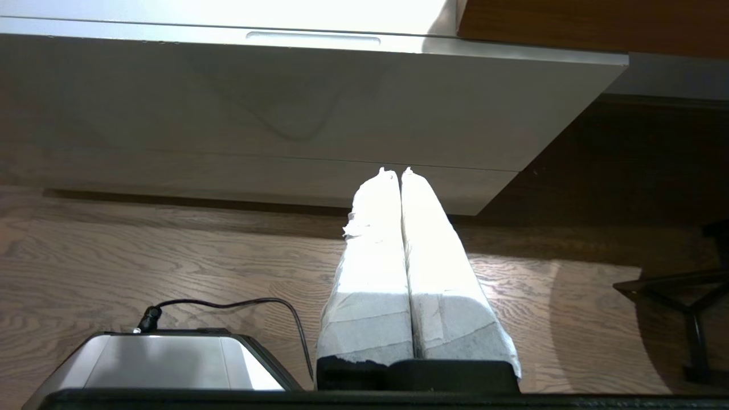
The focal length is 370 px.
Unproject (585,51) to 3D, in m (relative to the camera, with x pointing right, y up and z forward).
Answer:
(0.179, 0.126, 0.293)

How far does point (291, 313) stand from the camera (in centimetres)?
80.3

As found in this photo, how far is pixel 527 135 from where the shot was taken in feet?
1.35

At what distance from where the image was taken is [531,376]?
75.5 centimetres

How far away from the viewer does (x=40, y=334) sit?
812 mm

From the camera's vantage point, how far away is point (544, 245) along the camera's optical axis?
32.46 inches

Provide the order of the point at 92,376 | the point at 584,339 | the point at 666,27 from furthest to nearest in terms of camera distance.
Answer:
1. the point at 584,339
2. the point at 92,376
3. the point at 666,27

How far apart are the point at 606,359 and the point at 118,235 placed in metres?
1.15

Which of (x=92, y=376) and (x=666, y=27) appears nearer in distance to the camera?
(x=666, y=27)

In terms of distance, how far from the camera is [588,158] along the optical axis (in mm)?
886

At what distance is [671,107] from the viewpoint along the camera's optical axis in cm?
92.0

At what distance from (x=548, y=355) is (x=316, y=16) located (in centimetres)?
79.0

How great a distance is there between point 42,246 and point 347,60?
38.29 inches

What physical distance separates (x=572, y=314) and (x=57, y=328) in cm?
114.7

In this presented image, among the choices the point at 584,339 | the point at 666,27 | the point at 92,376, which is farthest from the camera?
the point at 584,339

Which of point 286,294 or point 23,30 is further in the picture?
point 286,294

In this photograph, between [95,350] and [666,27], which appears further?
[95,350]

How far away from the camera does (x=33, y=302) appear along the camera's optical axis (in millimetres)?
833

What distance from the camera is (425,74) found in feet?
1.04

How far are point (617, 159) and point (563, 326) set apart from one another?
1.426ft

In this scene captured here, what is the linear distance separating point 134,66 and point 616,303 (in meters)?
0.97

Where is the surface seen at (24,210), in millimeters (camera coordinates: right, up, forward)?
(-848, -11, 897)

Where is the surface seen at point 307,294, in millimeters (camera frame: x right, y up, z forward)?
(-129, -197, 812)
